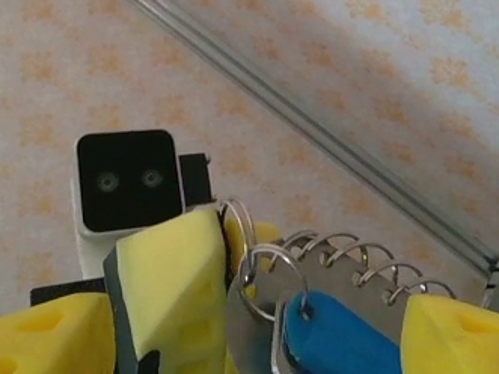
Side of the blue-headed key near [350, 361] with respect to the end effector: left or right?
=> right
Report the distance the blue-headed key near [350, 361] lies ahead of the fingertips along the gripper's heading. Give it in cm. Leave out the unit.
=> 2.3
